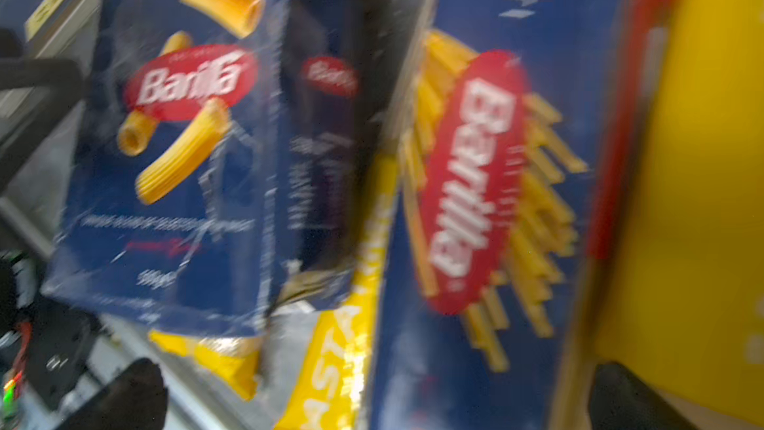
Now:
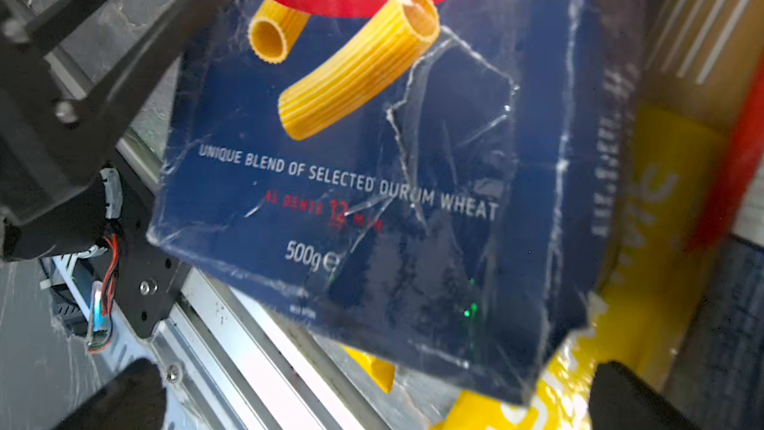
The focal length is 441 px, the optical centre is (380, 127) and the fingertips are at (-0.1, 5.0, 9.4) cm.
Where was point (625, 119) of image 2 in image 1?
[321, 165]
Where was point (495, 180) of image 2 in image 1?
[249, 207]
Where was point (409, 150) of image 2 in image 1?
[214, 198]
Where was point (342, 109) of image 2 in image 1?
[176, 180]
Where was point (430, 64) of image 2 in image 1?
[224, 145]
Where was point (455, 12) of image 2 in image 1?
[236, 113]
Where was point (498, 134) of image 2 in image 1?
[251, 180]
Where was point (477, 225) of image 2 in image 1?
[243, 235]
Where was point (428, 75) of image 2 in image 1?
[224, 151]
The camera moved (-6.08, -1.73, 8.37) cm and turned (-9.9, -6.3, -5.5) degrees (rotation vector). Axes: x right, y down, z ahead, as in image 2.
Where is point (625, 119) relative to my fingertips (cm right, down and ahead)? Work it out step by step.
Match in image 1: (321, 165)
Lens distortion: small
With the camera's turn undone = (321, 165) rotated by (9.9, 6.3, 5.5) degrees = (370, 85)
Disparity in x = 370 - 625 = -255 px
Pixels from centre = 370 - 380 = -10 px
Depth = (focal length · move right - pixels from centre · move ahead) / disparity = (441 · (-6.08) - (-10) · 8.37) / (-255) = (-2681.28 - (-83.7)) / (-255) = -2597.58 / (-255) = 10.2 cm
Right of the camera = (x - centre x) · depth / focal length = (625 - 380) · 10.2 / 441 = 5.7 cm
Down from the camera = (y - centre y) · depth / focal length = (119 - 127) · 10.2 / 441 = -0.2 cm
Offset = (right, down, depth) - fingertips = (5.7, -0.2, 10.2) - (-0.1, 5.0, 9.4) = (5.8, -5.2, 0.8) cm
Would the fingertips close on that exact spot? no
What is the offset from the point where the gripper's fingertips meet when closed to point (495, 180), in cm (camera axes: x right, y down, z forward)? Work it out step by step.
Match in image 1: (249, 207)
Lens distortion: small
With the camera's turn undone = (249, 207) rotated by (9.9, 6.3, 5.5) degrees = (299, 119)
Disparity in x = 299 - 495 = -196 px
Pixels from centre = 299 - 380 = -81 px
Depth = (focal length · move right - pixels from centre · move ahead) / disparity = (441 · (-6.08) - (-81) · 8.37) / (-196) = (-2681.28 - (-677.97)) / (-196) = -2003.31 / (-196) = 10.2 cm
Right of the camera = (x - centre x) · depth / focal length = (495 - 380) · 10.2 / 441 = 2.7 cm
Down from the camera = (y - centre y) · depth / focal length = (180 - 127) · 10.2 / 441 = 1.2 cm
Offset = (right, down, depth) - fingertips = (2.7, 1.2, 10.2) - (-0.1, 5.0, 9.4) = (2.8, -3.8, 0.8) cm
Would the fingertips close on that exact spot? no
